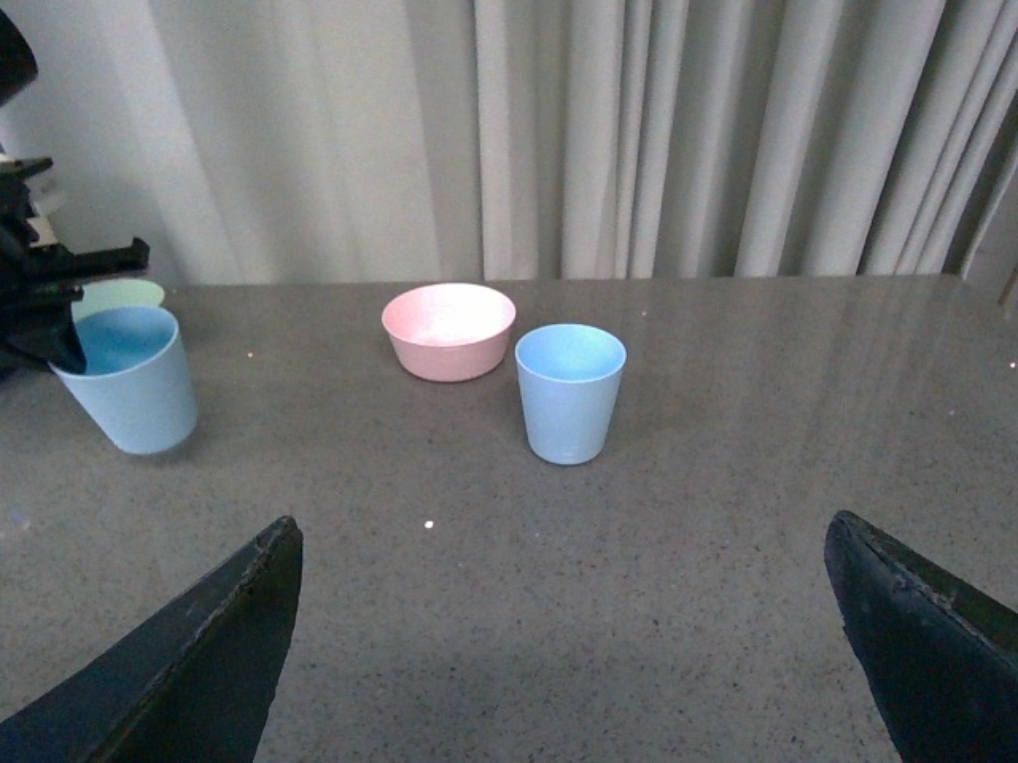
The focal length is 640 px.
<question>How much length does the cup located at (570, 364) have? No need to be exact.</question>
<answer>About 105 millimetres</answer>
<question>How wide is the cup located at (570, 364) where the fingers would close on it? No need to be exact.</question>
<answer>About 65 millimetres</answer>
